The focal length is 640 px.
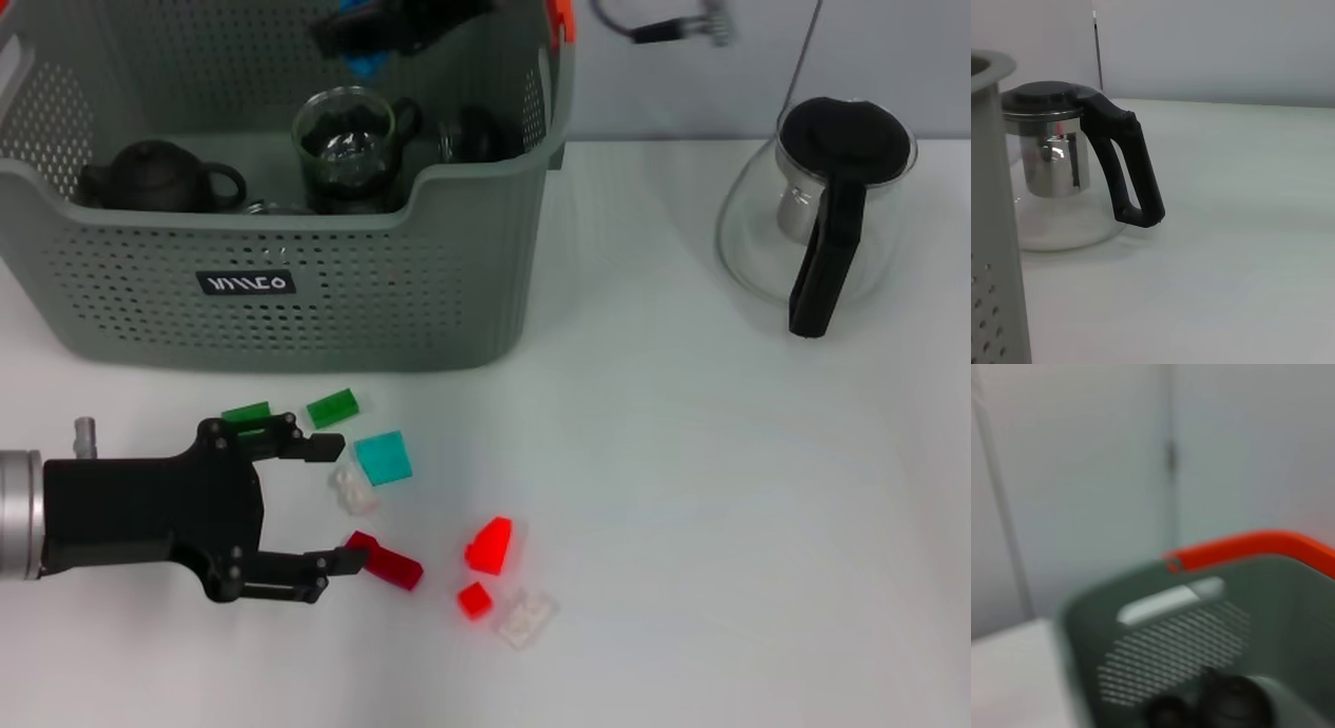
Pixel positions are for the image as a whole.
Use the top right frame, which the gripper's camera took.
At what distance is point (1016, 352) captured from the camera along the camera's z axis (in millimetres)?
286

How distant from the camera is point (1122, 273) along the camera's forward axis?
477 millimetres

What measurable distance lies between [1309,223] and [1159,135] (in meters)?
0.275

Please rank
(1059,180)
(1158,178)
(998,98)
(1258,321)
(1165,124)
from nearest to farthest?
(998,98), (1258,321), (1059,180), (1158,178), (1165,124)

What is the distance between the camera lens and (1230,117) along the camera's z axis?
2.657 ft

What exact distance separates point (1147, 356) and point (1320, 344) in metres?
0.105

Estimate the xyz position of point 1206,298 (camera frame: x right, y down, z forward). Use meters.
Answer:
(0.037, 0.080, 0.440)

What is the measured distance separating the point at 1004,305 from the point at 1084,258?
22.9 cm

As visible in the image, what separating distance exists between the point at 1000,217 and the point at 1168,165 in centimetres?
41.7

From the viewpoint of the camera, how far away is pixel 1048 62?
853mm

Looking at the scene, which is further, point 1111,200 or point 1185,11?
point 1185,11

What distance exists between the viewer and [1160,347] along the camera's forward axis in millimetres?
395

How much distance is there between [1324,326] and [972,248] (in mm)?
243

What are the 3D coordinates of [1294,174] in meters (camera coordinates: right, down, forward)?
(0.140, -0.007, 0.629)

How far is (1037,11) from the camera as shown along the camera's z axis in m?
0.820

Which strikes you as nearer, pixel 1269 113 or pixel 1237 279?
pixel 1237 279

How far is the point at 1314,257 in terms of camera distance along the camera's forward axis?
479mm

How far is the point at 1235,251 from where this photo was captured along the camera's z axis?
49.5 centimetres

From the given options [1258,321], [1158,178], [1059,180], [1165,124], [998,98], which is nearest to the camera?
[998,98]

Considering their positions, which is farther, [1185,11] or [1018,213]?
[1185,11]

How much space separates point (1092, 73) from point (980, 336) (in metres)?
0.659

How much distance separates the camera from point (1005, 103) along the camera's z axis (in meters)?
0.487

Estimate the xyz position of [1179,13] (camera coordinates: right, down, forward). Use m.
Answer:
(0.035, -0.220, 0.840)
